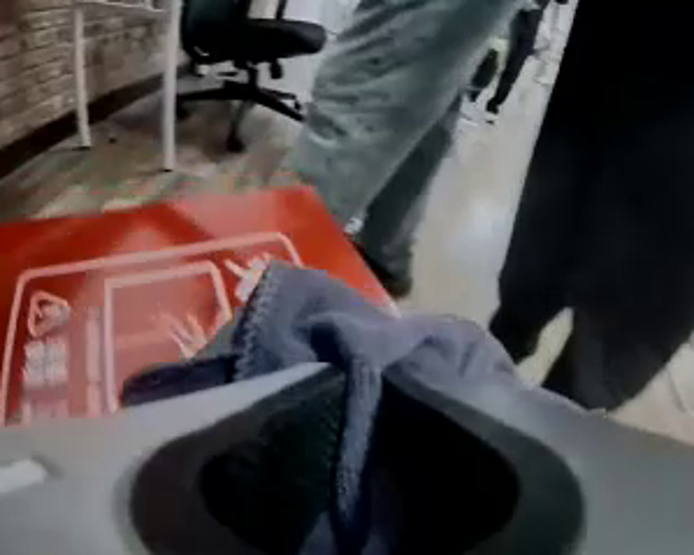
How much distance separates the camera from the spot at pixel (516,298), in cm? Close to 63.9 cm.
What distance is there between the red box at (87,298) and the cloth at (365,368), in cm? My estimate is 12.0 cm.
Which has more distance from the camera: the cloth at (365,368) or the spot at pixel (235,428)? The cloth at (365,368) is farther.
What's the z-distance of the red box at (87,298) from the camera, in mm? The camera is 134 mm from the red box at (87,298).
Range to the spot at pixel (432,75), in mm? 496 mm or so.
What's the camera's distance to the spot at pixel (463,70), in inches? Maybe 20.1 in.
